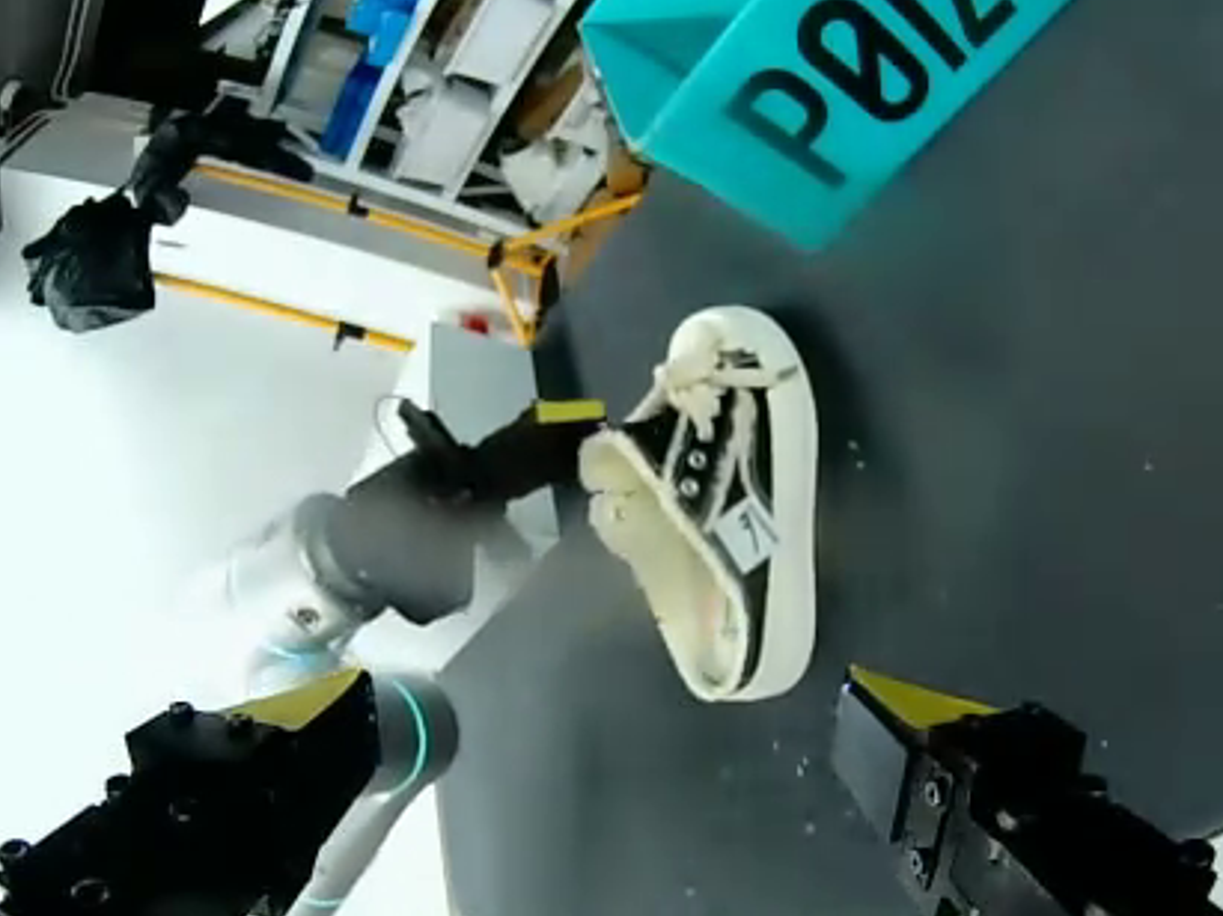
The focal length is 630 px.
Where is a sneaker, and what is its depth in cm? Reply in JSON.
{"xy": [703, 486], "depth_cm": 34.7}
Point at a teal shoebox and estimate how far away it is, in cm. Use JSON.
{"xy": [763, 25], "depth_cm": 26.6}
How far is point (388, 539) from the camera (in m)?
0.365
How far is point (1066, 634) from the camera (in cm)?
21.9
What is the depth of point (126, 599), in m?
1.354
